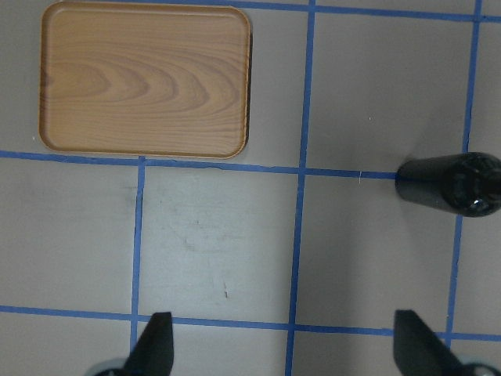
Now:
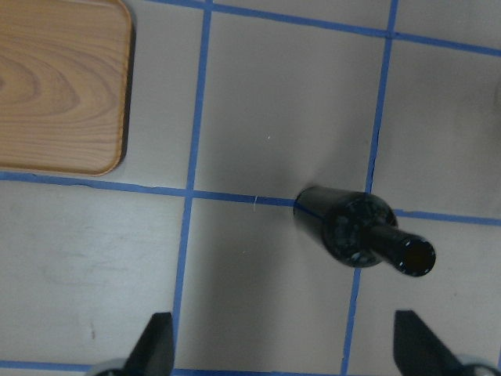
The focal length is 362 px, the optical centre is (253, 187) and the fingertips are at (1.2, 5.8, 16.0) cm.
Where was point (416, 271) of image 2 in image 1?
out of view
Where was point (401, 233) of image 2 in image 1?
out of view
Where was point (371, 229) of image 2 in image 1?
[489, 178]
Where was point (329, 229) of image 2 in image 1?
[449, 185]
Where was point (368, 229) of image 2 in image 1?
[487, 179]
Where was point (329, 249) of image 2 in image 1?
[449, 202]
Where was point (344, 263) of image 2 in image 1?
[463, 213]
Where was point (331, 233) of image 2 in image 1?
[450, 188]
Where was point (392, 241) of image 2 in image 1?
out of view
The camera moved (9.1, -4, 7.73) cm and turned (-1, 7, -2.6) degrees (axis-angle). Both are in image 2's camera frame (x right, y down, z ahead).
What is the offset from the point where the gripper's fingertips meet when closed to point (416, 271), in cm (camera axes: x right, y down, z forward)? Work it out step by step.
Same point in image 1: out of view, so can't triangulate
Depth ≈ 24.6 cm
Right of the camera = (x - centre x) × depth / focal length = (416 - 253) × 24.6 / 362 = 11.1 cm
Down from the camera = (y - centre y) × depth / focal length = (271 - 187) × 24.6 / 362 = 5.7 cm
Offset = (right, down, depth) - fingertips = (11.1, 5.7, 24.6) - (1.2, 5.8, 16.0) = (9.9, -0.1, 8.6) cm
Between the fingers? no
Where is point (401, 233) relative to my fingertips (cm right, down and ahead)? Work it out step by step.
Same point in image 1: out of view, so can't triangulate
Depth ≈ 26.3 cm
Right of the camera = (x - centre x) × depth / focal length = (401 - 253) × 26.3 / 362 = 10.8 cm
Down from the camera = (y - centre y) × depth / focal length = (233 - 187) × 26.3 / 362 = 3.3 cm
Offset = (right, down, depth) - fingertips = (10.8, 3.3, 26.3) - (1.2, 5.8, 16.0) = (9.6, -2.5, 10.3) cm
Between the fingers? no
